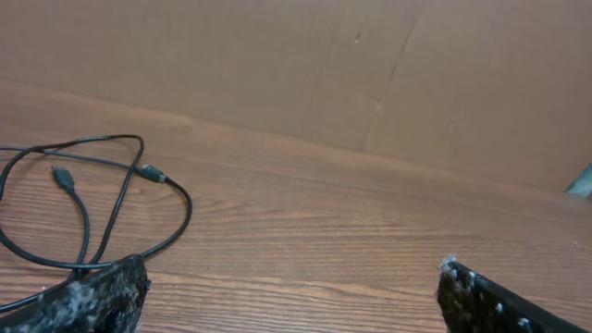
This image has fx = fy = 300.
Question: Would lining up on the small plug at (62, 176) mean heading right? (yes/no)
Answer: No

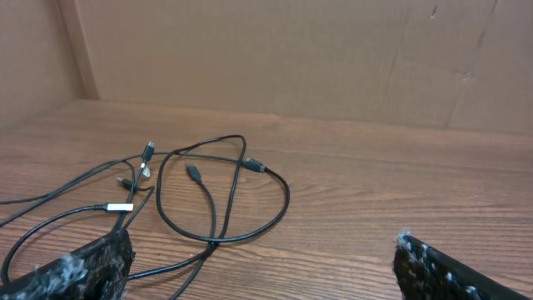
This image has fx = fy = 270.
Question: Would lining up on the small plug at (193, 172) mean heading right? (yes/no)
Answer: No

